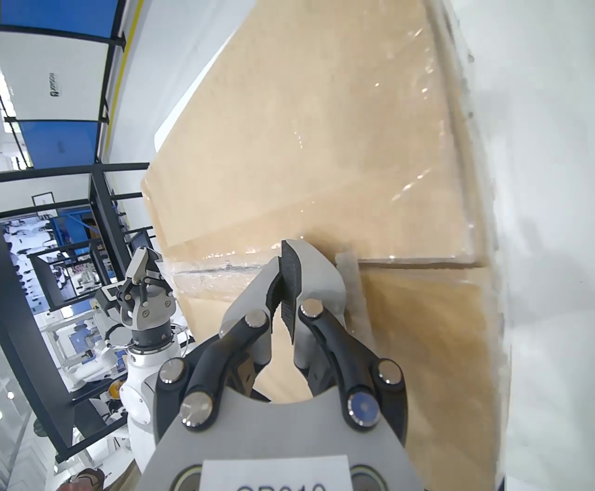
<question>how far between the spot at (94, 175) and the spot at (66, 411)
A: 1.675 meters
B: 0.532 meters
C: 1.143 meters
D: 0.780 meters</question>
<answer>D</answer>
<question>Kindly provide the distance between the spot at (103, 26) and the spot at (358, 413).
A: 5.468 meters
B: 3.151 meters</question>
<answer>B</answer>
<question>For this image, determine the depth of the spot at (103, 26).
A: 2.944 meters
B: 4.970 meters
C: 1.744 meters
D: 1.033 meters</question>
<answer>C</answer>
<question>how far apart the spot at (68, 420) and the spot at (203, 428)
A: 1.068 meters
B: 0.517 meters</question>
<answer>A</answer>
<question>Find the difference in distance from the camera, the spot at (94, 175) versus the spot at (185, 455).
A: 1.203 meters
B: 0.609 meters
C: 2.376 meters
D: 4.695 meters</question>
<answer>B</answer>
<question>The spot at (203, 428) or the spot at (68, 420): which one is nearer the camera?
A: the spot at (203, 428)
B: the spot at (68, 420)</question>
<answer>A</answer>
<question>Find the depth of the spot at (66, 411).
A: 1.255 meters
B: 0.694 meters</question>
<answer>B</answer>
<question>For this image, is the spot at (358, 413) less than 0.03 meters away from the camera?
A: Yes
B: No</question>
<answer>B</answer>
